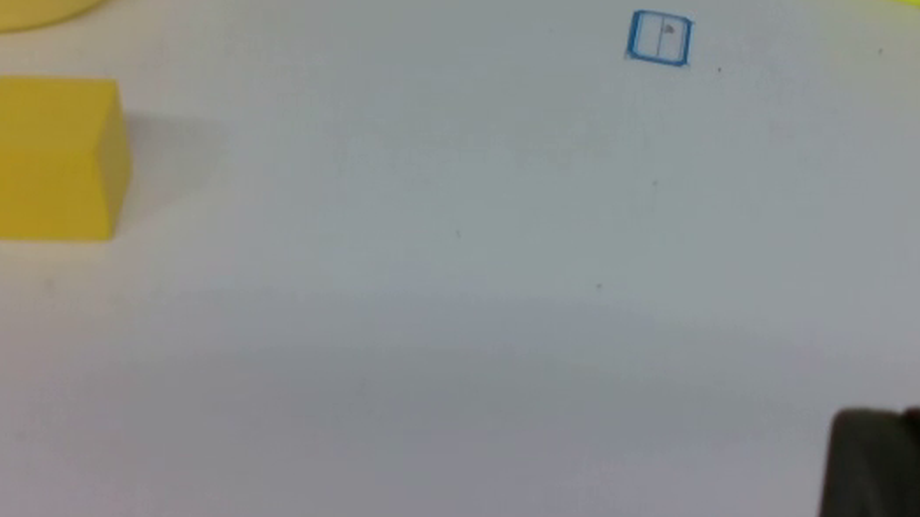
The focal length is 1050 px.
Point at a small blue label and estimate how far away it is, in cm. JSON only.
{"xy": [661, 39], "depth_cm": 44.8}
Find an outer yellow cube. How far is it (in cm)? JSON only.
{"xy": [48, 156], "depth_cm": 30.6}
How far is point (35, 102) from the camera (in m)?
0.318
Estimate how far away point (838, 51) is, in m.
0.455
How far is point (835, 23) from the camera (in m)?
0.471
